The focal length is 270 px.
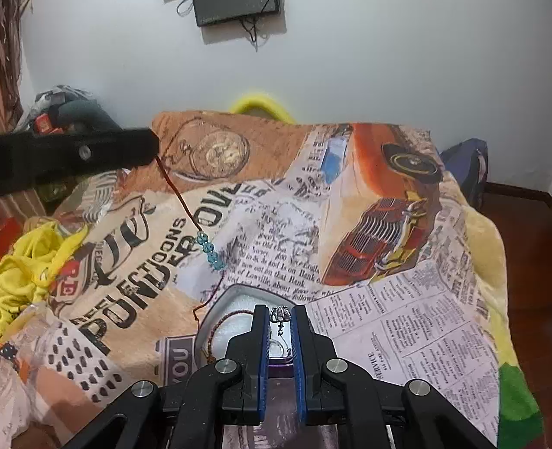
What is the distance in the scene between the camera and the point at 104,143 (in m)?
0.088

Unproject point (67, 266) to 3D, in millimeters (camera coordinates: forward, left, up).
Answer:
(413, 417, -73)

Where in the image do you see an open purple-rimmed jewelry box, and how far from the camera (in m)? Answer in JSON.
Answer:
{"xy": [236, 295], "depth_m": 0.245}

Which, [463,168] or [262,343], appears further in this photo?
[463,168]

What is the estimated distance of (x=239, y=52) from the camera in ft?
3.677

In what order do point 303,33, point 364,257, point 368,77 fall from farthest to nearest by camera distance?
point 368,77
point 303,33
point 364,257

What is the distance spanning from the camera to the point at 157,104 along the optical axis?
133.3cm

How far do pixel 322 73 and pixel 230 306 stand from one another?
4.068 feet

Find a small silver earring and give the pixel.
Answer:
(280, 314)

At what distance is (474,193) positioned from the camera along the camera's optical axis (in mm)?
1013

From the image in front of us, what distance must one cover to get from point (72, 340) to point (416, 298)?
0.347 meters

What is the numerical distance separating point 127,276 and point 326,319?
0.236m

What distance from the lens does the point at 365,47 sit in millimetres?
1012

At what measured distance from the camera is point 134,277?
28.9cm

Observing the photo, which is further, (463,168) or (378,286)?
(463,168)

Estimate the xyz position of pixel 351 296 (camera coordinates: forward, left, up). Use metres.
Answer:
(0.252, -0.075, -0.071)

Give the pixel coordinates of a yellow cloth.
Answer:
(19, 265)

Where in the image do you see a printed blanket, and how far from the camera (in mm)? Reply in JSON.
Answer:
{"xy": [392, 308], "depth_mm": 230}

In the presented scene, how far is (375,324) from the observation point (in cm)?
22.0

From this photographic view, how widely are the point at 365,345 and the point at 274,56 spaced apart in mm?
1296

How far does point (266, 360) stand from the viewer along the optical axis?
0.080 metres
